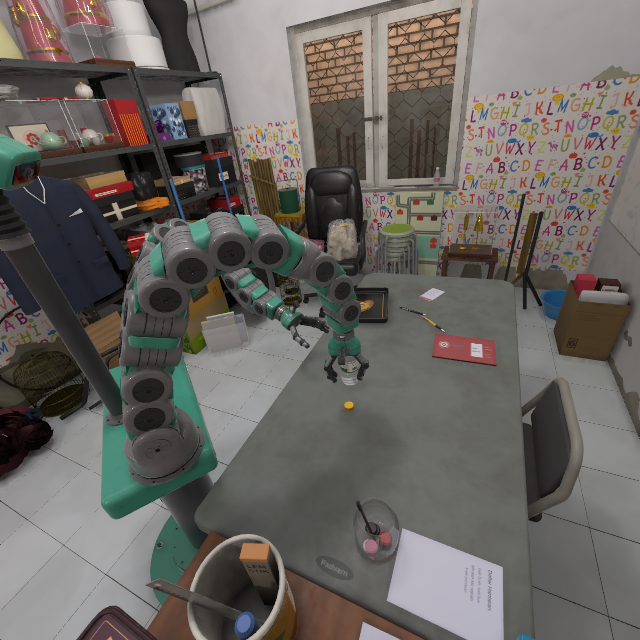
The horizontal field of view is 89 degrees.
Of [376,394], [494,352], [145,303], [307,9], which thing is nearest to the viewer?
[145,303]

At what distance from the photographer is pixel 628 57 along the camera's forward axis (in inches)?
80.23

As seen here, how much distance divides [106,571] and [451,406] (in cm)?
159.4

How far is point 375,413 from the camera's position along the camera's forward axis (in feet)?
3.342

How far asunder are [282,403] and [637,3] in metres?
3.050

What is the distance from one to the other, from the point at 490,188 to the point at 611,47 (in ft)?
3.269

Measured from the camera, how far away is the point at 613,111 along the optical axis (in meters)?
2.185

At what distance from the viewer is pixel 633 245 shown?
199.8 centimetres

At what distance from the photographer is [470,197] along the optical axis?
2.798 metres

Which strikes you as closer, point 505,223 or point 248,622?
point 248,622

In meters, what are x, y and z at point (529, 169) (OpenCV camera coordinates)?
(1.634, -1.174, 2.532)

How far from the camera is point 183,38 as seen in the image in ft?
8.660

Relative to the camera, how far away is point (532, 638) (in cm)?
51.7

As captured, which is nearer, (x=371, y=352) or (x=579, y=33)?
(x=371, y=352)

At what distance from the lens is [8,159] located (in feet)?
1.848

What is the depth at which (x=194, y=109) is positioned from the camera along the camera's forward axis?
2.762 metres

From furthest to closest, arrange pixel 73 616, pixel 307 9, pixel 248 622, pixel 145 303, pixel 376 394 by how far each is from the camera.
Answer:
pixel 307 9 → pixel 73 616 → pixel 376 394 → pixel 145 303 → pixel 248 622

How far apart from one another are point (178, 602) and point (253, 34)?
3.754 meters

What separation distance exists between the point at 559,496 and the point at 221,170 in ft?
10.544

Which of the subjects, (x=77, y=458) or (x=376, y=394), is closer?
(x=376, y=394)

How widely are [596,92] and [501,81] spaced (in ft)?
1.969

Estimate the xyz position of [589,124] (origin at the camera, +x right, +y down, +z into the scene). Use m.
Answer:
(1.880, -1.364, 2.265)

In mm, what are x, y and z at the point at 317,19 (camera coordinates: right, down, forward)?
(-20, -2400, 2593)
